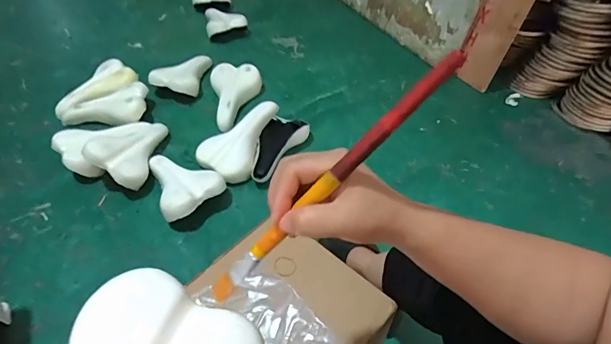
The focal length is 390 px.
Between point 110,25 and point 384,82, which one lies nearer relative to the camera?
point 384,82

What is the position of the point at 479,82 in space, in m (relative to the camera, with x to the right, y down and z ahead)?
(0.601, -0.309, 1.352)

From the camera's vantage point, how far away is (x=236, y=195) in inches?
39.36

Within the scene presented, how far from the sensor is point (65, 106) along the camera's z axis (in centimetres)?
117.2

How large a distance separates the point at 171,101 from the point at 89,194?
398 mm

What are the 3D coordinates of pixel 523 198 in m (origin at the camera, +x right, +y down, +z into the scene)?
(0.574, 0.068, 1.031)

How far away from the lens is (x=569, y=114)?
122.3 centimetres

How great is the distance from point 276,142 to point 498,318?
845 millimetres

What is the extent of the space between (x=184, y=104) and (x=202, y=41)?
1.210 ft

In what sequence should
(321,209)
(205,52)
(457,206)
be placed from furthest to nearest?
1. (205,52)
2. (457,206)
3. (321,209)

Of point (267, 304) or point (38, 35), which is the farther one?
point (38, 35)

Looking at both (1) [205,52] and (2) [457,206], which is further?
(1) [205,52]

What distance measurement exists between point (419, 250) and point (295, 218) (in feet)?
0.361

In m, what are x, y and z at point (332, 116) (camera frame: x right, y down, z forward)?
(0.087, -0.178, 1.258)

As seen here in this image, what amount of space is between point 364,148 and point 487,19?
128.4cm

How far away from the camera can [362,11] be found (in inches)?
66.04

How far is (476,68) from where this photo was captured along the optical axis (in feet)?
4.376

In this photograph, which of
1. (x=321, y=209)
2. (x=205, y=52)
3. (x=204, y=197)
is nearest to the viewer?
(x=321, y=209)

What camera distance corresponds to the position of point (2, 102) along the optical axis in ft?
3.891

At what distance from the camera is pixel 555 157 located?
110.6 cm

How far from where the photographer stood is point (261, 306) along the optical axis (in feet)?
1.784

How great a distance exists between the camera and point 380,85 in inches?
52.75

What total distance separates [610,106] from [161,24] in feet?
5.179
